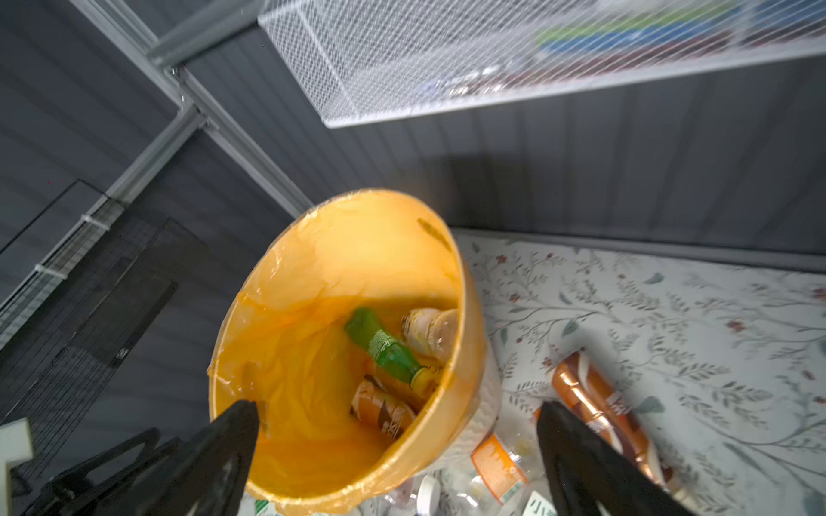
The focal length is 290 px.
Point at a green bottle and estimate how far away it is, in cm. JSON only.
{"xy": [368, 334], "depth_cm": 42.4}
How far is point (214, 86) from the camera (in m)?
0.56
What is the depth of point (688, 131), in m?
0.32
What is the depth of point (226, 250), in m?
0.69
